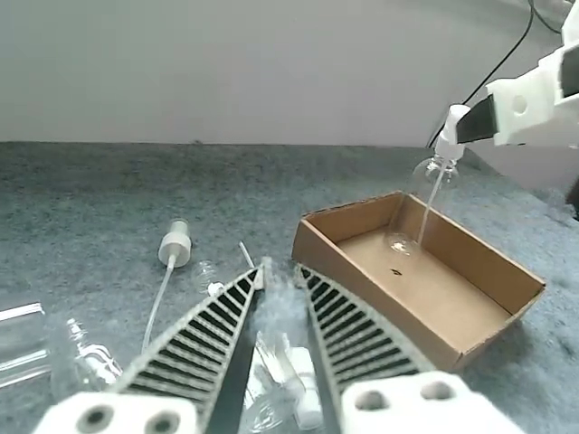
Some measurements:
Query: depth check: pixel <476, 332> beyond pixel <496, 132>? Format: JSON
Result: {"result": true}
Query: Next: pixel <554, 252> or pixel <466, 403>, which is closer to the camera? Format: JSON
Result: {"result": "pixel <466, 403>"}
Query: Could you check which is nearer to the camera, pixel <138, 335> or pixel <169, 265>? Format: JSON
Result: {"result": "pixel <138, 335>"}
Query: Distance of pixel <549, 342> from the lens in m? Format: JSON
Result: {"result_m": 0.346}
